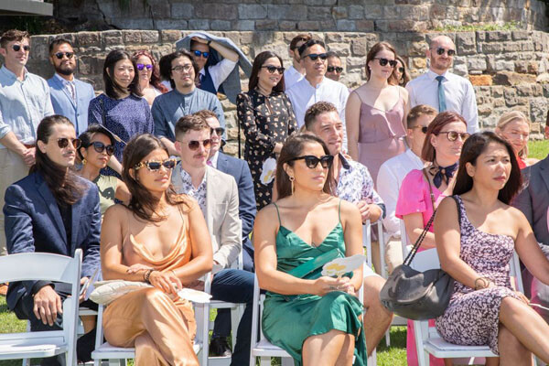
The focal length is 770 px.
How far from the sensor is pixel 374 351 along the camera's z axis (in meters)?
4.75

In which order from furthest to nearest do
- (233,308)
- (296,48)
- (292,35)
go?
1. (292,35)
2. (296,48)
3. (233,308)

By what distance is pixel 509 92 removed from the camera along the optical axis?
47.9ft

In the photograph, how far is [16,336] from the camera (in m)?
4.29

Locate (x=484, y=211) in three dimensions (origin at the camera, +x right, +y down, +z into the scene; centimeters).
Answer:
(126, 17, 464)

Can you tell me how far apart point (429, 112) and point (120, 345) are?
3030mm

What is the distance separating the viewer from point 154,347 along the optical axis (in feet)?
13.3

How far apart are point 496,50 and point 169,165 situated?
11.1 meters

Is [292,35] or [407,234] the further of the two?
[292,35]

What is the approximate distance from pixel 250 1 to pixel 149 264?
11.2 metres

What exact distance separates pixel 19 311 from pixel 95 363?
0.77 metres

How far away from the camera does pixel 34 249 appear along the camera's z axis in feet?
15.5

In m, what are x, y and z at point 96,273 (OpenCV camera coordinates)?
(-1.10, 0.56, 4.77)

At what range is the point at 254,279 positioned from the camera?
4766 mm

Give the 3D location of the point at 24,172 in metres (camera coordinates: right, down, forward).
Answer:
(-2.36, -0.10, 7.28)

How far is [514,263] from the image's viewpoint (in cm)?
464

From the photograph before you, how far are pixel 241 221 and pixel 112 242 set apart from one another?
3.71 feet

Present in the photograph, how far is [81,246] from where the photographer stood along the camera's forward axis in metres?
4.97

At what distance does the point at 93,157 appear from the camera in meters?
5.77

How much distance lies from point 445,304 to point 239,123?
3267 mm

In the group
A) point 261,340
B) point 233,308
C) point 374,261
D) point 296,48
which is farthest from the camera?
point 296,48

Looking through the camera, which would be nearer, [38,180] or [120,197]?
[38,180]
